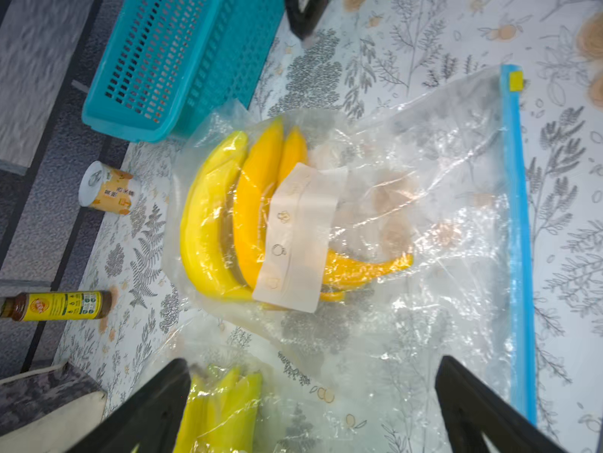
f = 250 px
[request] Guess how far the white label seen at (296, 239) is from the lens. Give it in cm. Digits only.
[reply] 21
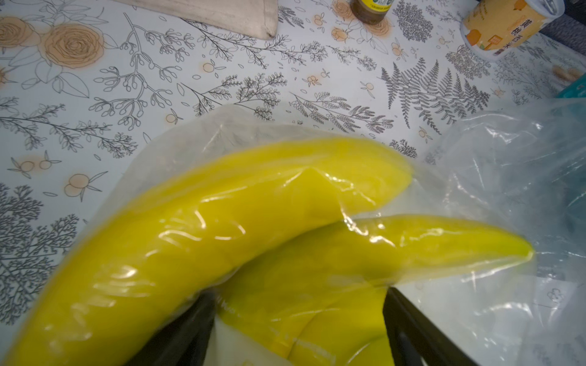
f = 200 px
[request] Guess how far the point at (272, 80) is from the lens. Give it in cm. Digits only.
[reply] 19
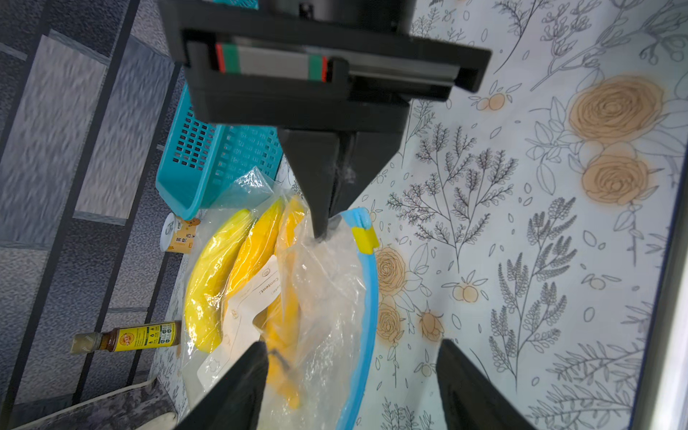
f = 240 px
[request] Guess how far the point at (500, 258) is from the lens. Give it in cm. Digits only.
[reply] 17
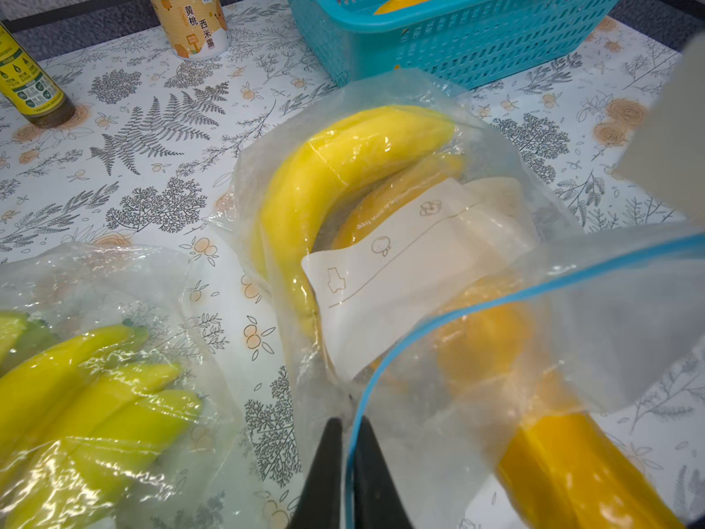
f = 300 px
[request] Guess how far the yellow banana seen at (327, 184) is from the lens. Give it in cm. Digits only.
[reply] 17
